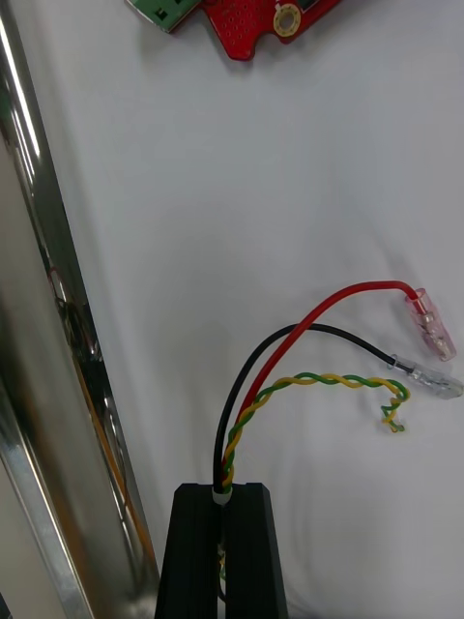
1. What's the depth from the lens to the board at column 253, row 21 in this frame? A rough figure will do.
~9 cm
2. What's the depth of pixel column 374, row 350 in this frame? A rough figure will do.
~11 cm
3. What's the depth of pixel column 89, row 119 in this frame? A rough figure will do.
~11 cm
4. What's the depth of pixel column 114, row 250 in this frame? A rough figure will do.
~12 cm
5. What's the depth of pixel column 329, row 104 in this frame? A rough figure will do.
~9 cm
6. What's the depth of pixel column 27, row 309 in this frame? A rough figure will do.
~11 cm
